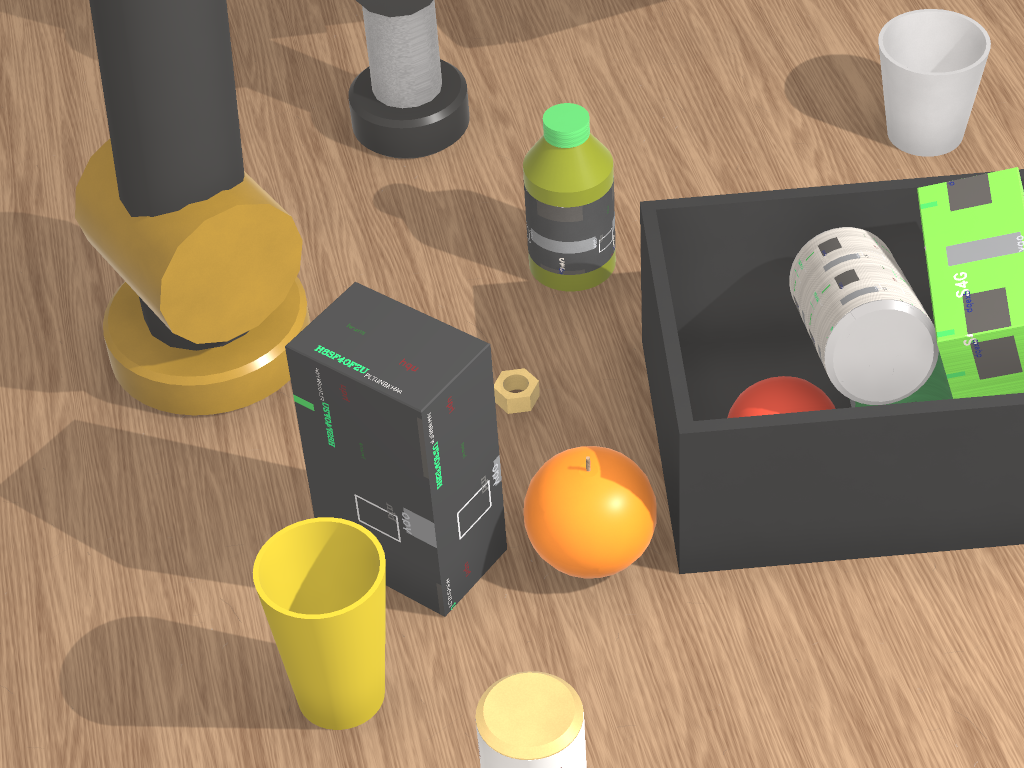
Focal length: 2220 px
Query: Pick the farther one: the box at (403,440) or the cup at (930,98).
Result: The cup
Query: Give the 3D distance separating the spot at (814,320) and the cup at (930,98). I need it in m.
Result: ~0.30 m
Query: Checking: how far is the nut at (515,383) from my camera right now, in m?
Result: ~1.43 m
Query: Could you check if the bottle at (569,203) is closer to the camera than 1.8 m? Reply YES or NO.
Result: YES
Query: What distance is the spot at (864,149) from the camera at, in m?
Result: ~1.59 m
